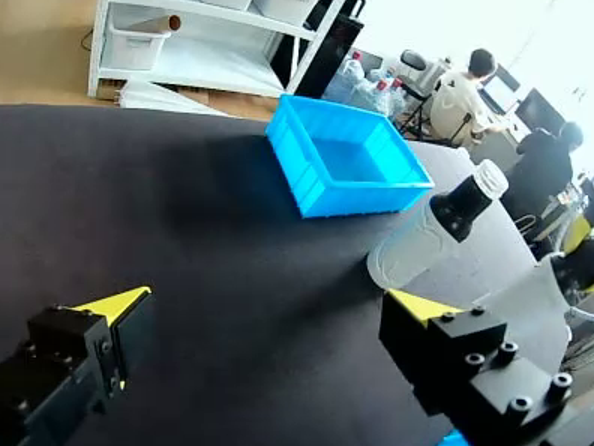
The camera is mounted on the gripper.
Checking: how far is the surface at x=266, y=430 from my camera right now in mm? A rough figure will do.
From the viewpoint of this photo, the surface at x=266, y=430 is 235 millimetres away.
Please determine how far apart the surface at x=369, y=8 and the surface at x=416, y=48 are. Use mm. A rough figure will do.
The direct distance between the surface at x=369, y=8 and the surface at x=416, y=48 works out to 617 millimetres.
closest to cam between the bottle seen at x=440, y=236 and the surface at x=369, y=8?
Between the surface at x=369, y=8 and the bottle seen at x=440, y=236, the nearer to the camera turns out to be the bottle seen at x=440, y=236.
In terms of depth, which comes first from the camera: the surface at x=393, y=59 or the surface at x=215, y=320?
Measured from the camera, the closer of the surface at x=393, y=59 and the surface at x=215, y=320 is the surface at x=215, y=320.
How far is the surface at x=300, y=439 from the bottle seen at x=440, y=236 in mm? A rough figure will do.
Between the surface at x=300, y=439 and the bottle seen at x=440, y=236, the distance is 247 millimetres.
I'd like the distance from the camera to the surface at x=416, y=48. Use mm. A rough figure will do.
In this image, the depth of the surface at x=416, y=48 is roughly 2206 millimetres.
